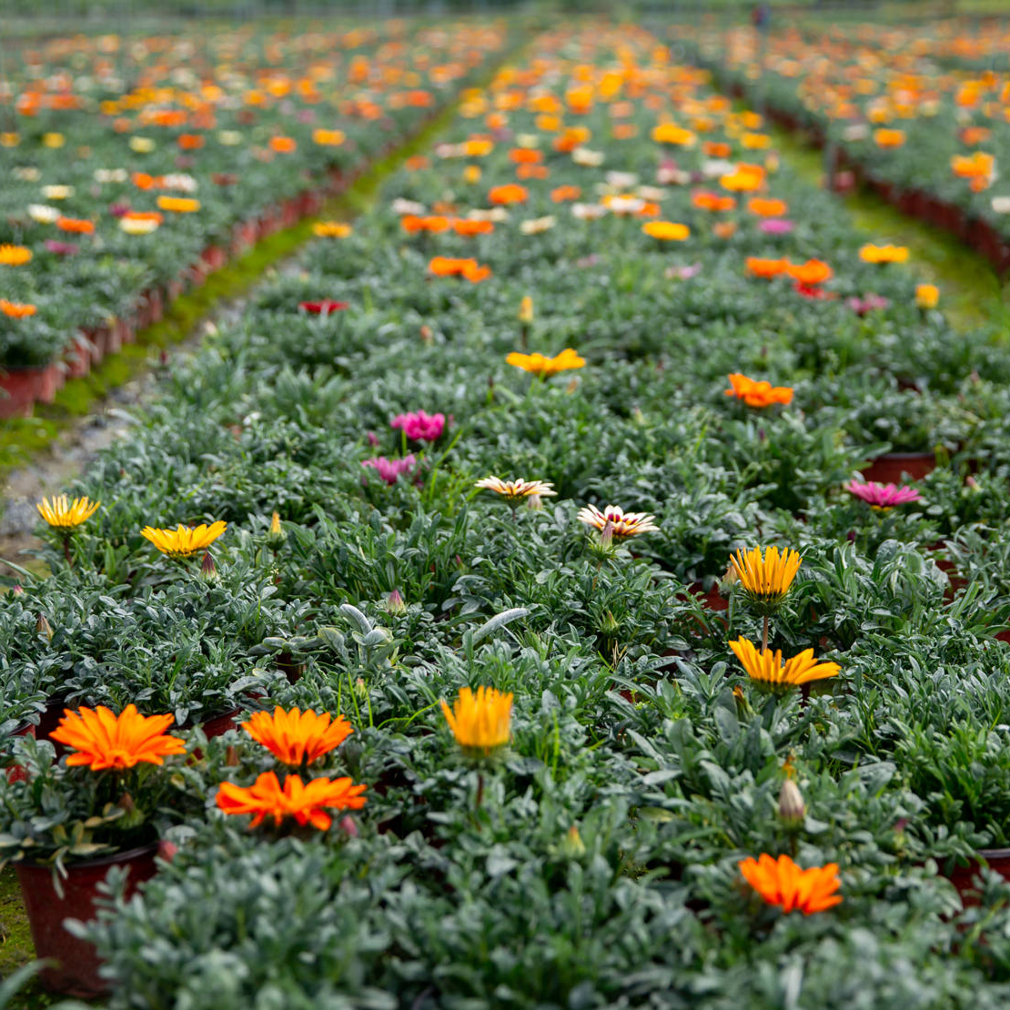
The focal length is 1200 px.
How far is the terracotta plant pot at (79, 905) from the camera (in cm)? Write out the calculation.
Edge pixels: (86, 860), (86, 997)
Actual size ~ 20.7 cm
Size in the image = 997 - 860 = 137 px
Distance from the camera = focal length * actual size / size in the image = 1200 * 20.7 / 137 = 181.3 cm
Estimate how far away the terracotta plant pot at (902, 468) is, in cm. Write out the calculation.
Edge pixels: (862, 469), (934, 468)
Actual size ~ 20.7 cm
Size in the image = sqrt((934 - 862)**2 + (469 - 468)**2) = 72 px
Distance from the camera = focal length * actual size / size in the image = 1200 * 20.7 / 72 = 345.0 cm
